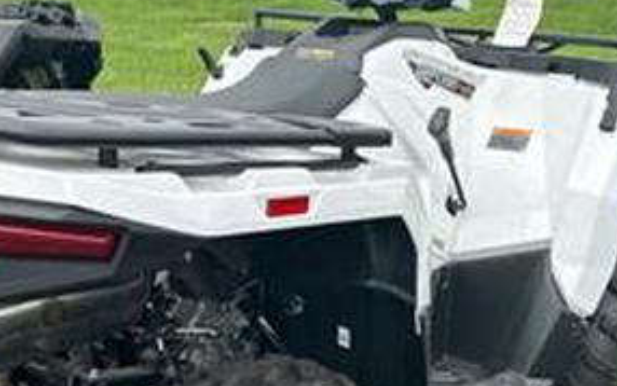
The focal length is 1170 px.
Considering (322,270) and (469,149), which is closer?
(322,270)

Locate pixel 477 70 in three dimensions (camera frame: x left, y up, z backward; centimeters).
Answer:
(-46, 33, -321)

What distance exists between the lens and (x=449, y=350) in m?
3.19

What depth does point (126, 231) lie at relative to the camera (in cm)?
193

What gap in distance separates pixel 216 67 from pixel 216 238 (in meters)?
1.79

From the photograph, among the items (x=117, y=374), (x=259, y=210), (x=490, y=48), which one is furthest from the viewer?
(x=490, y=48)

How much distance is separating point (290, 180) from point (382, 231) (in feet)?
1.34

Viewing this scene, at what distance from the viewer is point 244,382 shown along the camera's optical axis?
7.35ft

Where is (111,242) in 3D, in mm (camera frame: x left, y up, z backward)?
(333, -84, -1956)

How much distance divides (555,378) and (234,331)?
1080 mm

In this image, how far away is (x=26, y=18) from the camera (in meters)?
5.40

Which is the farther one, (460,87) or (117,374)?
(460,87)

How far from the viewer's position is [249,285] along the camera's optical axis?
8.54 ft

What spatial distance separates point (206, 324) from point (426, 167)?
68 centimetres

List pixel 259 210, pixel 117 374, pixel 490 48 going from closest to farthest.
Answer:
pixel 259 210
pixel 117 374
pixel 490 48

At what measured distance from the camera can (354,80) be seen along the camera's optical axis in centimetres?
274

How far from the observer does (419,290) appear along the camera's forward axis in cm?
254

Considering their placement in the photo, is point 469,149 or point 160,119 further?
point 469,149

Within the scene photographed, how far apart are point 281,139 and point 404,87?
2.36ft

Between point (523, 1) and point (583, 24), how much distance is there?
598 inches

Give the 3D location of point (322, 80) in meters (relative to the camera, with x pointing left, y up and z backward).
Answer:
(-0.03, 0.26, -2.76)

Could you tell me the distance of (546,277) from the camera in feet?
10.4

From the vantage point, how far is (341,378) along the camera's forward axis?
2392 millimetres
